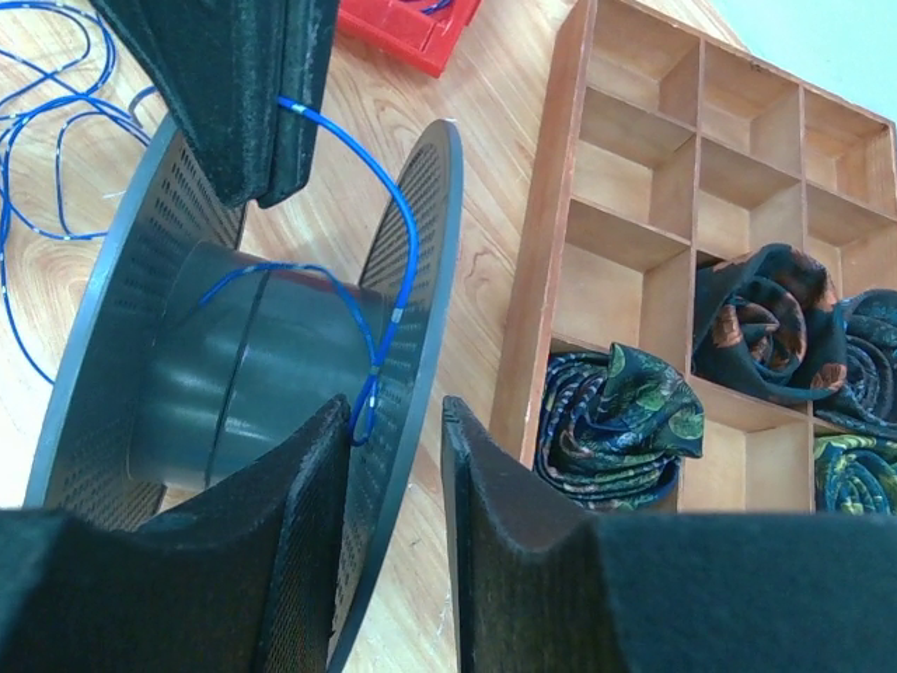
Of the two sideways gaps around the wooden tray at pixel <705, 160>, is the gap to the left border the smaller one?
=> no
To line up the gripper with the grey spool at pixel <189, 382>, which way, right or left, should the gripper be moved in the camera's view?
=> left
